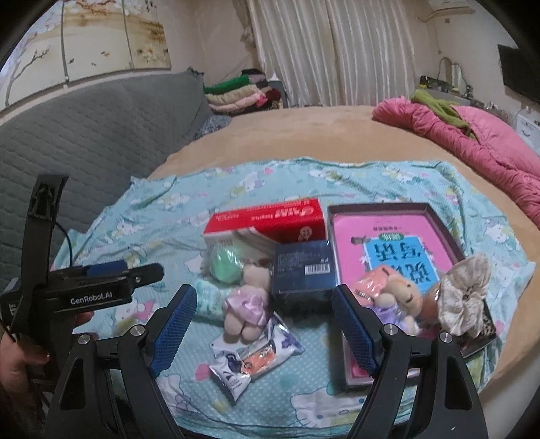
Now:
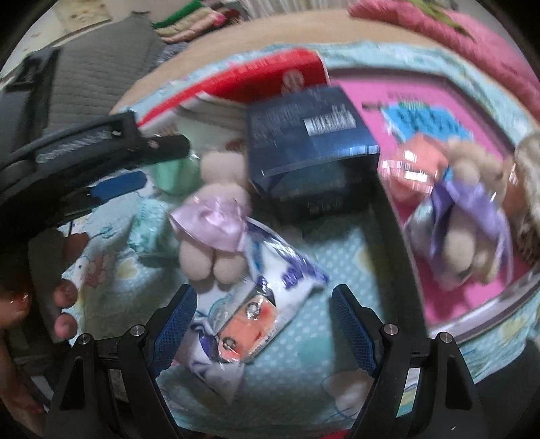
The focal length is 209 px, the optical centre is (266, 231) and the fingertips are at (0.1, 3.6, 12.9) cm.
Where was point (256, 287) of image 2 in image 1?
[268, 343]
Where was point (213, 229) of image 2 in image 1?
[247, 311]
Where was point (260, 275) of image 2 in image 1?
[271, 338]
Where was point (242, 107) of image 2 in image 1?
[273, 242]
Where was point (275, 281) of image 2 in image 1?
[278, 343]
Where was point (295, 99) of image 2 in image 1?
[303, 248]
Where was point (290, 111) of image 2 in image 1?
[299, 257]
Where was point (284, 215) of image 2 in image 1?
[286, 309]
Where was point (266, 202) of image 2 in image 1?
[277, 302]
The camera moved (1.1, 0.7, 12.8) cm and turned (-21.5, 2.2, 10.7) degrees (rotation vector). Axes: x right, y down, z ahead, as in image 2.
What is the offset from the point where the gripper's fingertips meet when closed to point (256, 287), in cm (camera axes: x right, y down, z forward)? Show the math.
Match in image 1: (268, 343)
Lens distortion: too large to triangulate
Estimated depth ≈ 11.0 cm
Right of the camera = (x − centre x) × depth / focal length = (256 − 266) × 11.0 / 209 = -0.5 cm
Down from the camera = (y − centre y) × depth / focal length = (287 − 231) × 11.0 / 209 = 2.9 cm
Offset = (right, down, depth) − fingertips = (-0.5, 2.9, 11.0) − (0.1, 3.6, 12.9) = (-0.6, -0.7, -1.9) cm
Would closing now pinch that exact spot? maybe
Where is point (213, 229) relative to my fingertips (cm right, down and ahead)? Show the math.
Match in image 1: (247, 311)
Lens distortion: small
Corrected for the turn = (247, 311) rotated by (21.5, -2.2, -10.7) degrees = (248, 232)
Parallax in x = 248 − 213 = 35 px
Pixels from centre = 248 − 266 = -18 px
Depth = (focal length × move right − pixels from centre × move ahead) / parallax = (209 × 1.1 − (-18) × 12.8) / 35 = (229.9 − (-230.4)) / 35 = 460.3 / 35 = 13.2 cm
Right of the camera = (x − centre x) × depth / focal length = (213 − 266) × 13.2 / 209 = -3.3 cm
Down from the camera = (y − centre y) × depth / focal length = (229 − 231) × 13.2 / 209 = -0.1 cm
Offset = (right, down, depth) − fingertips = (-3.3, -0.1, 13.2) − (0.1, 3.6, 12.9) = (-3.4, -3.7, 0.3) cm
Would closing now pinch that exact spot? no
